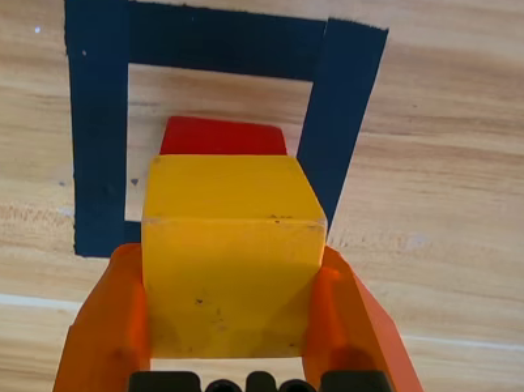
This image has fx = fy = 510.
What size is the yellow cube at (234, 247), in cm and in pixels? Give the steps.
Actual size: about 5.5 cm
Edge pixels: (234, 156), (234, 357)
Size in the image = 357 - 156 = 201 px
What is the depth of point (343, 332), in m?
0.106
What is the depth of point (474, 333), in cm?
23.4
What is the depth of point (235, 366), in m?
0.254
